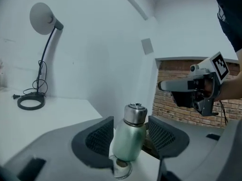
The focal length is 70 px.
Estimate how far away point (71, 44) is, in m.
0.36
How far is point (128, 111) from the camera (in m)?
0.15
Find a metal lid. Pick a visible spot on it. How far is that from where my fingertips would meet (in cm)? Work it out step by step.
Where the fingertips would meet: at (136, 115), depth ~ 11.0 cm
Metal lid: at (135, 113), depth ~ 13.8 cm
Forward = object depth - fingertip depth = 13.8 - 11.0 = 2.8 cm
Right of the fingertips ~ 0.0 cm
Down from the fingertips ~ 1.0 cm
Distance = sqrt(forward**2 + right**2 + down**2) = sqrt(2.8**2 + 0.0**2 + 1.0**2) = 3.0 cm
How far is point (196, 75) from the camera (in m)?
0.16
